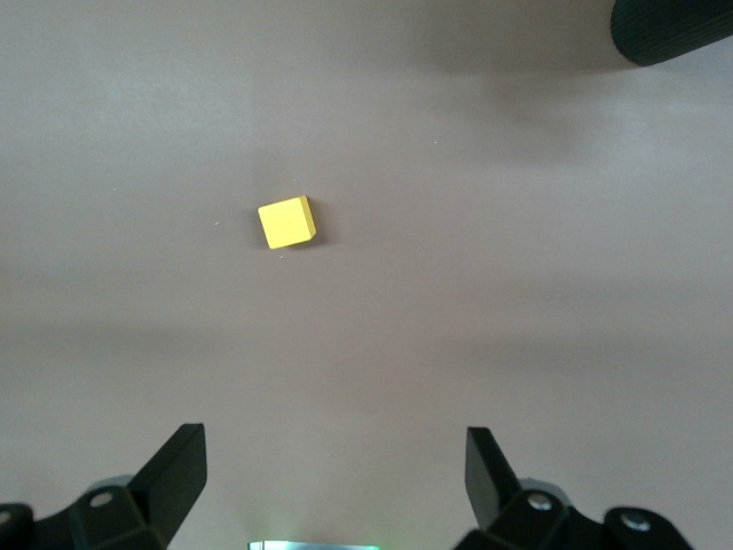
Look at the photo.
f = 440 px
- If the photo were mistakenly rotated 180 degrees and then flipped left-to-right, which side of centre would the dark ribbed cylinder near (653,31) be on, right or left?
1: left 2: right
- 2
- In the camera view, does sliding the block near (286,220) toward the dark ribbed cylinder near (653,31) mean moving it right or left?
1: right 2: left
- 1
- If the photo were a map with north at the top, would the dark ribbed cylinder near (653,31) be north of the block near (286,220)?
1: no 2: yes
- 2
